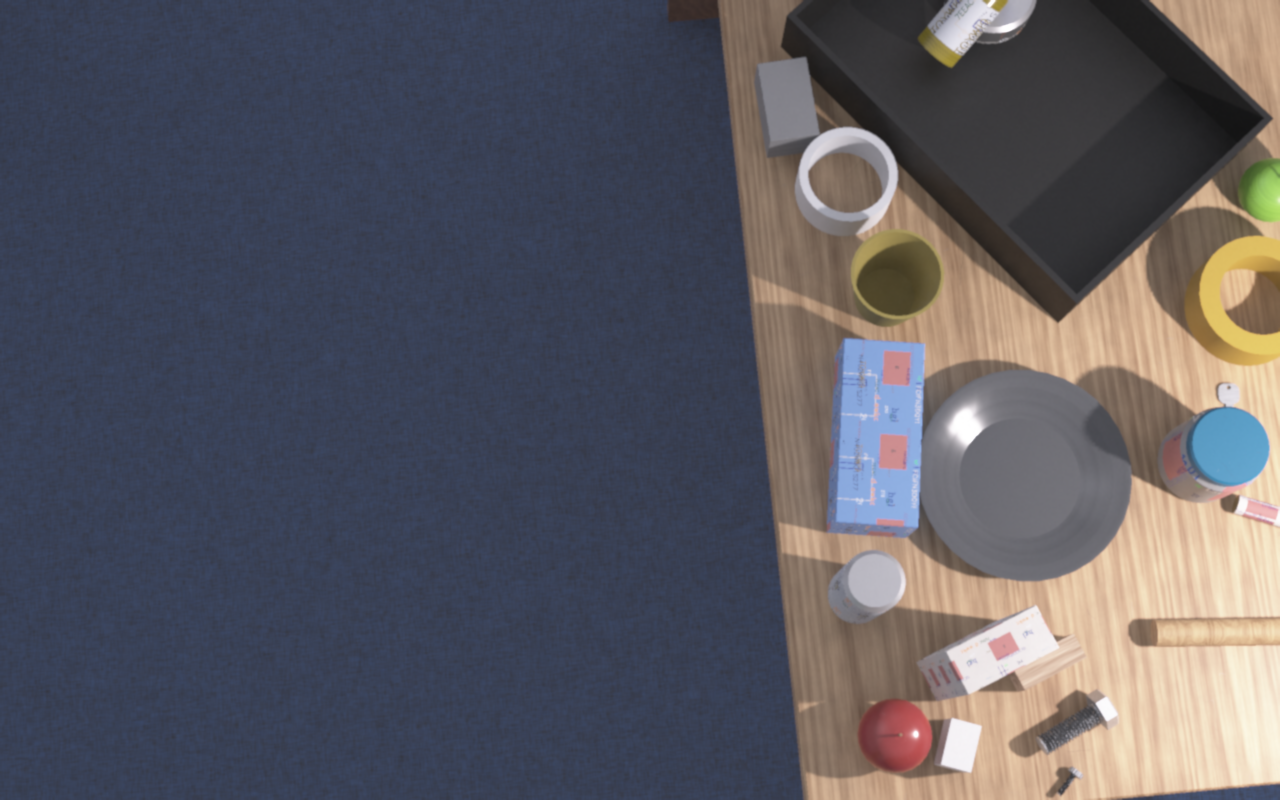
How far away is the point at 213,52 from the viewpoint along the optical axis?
2575 millimetres

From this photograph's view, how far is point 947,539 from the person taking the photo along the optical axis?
163.7cm

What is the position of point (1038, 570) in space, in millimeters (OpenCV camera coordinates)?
(362, 155, 1635)

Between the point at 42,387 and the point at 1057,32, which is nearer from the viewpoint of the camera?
the point at 1057,32

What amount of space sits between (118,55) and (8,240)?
0.31 meters

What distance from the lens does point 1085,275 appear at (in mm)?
1708

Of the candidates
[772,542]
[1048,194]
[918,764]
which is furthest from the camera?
[772,542]

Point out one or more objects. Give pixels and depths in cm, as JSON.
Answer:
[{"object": "can", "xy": [866, 587], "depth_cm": 151.9}, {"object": "block", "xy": [957, 745], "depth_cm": 158.4}]

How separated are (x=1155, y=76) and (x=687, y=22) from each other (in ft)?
3.18

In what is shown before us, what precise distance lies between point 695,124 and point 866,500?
3.550 feet

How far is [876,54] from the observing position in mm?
1753

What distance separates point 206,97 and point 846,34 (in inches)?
45.30

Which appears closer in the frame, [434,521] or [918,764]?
[918,764]

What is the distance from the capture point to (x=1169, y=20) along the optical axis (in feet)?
5.52

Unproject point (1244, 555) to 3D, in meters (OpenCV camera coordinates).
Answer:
(0.557, 0.143, 1.658)

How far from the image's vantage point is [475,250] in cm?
251.6

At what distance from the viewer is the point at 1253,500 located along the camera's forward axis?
165.2 cm

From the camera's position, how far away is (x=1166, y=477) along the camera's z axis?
1654mm
